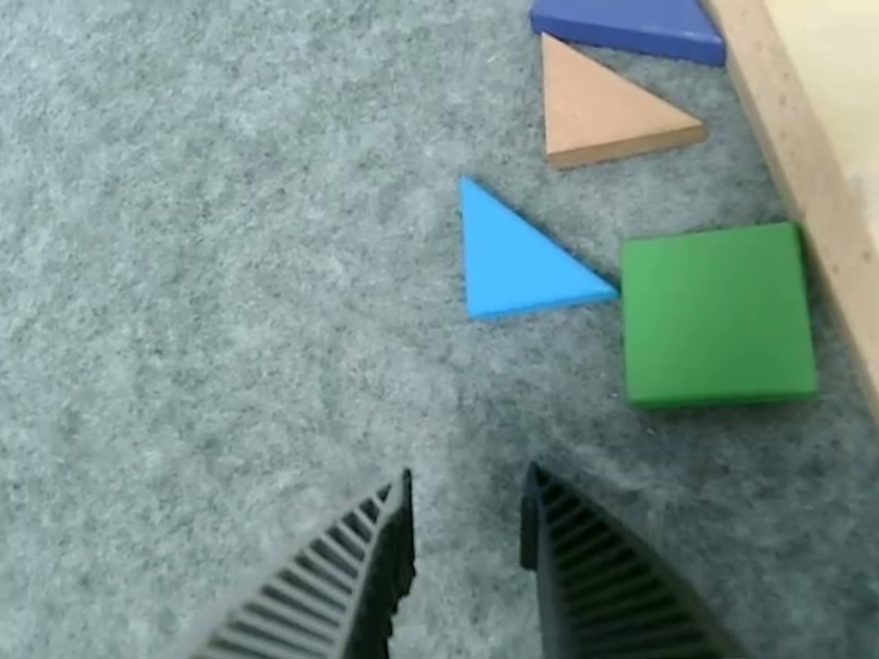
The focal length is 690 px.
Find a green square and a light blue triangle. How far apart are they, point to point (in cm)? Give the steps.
Green square: at (718, 329), depth ≈ 12.6 cm
Light blue triangle: at (520, 272), depth ≈ 14.2 cm
Difference in the image plane ≈ 3.7 cm
Depth difference = 14.2 - 12.6 = 1.6 cm
Total distance = sqrt(difference in the image plane^2 + depth difference^2) = sqrt(3.7^2 + 1.6^2) = 4.0 cm
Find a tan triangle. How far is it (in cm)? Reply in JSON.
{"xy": [601, 119], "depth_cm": 14.6}
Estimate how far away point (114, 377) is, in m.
0.17
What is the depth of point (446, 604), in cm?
13.5
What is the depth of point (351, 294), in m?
0.16
